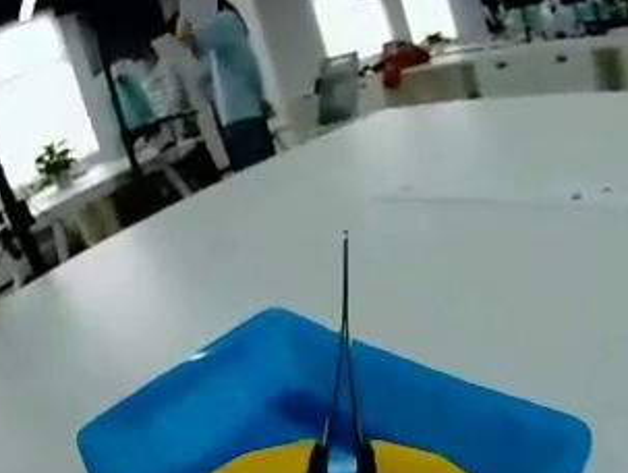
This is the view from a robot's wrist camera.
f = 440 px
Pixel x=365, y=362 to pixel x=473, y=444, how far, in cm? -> About 5.5 cm apart.
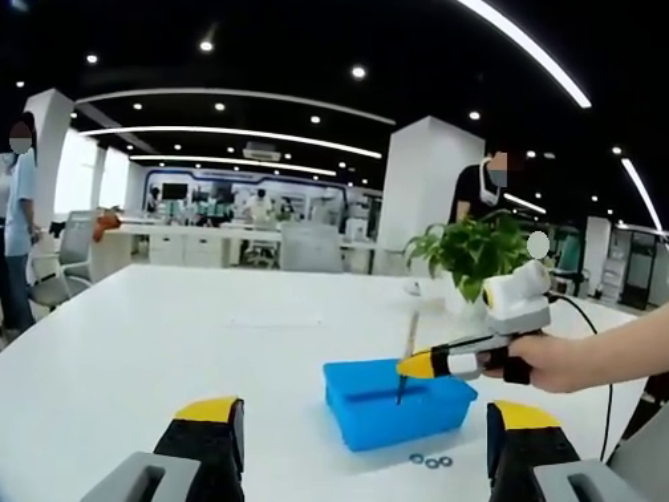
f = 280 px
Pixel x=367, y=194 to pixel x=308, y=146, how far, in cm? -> About 149.6 cm apart.
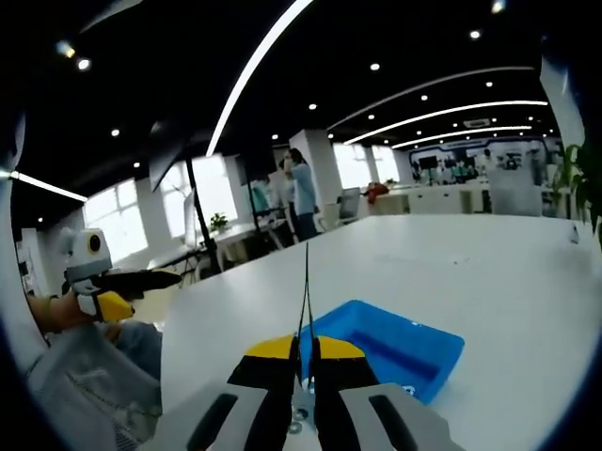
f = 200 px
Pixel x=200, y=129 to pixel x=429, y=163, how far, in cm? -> About 553.1 cm apart.
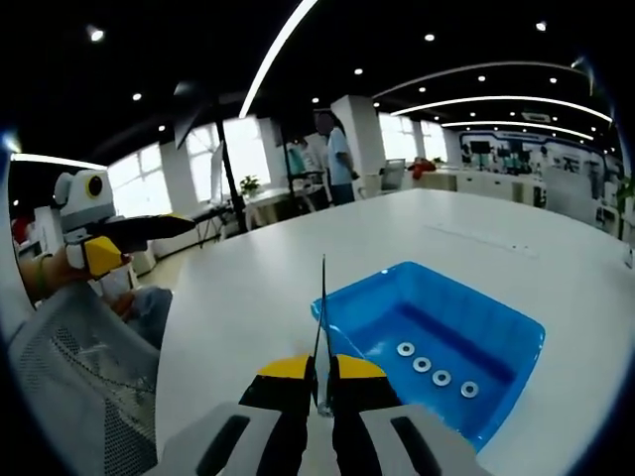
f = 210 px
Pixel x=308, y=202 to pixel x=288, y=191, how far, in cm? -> About 25.4 cm apart.
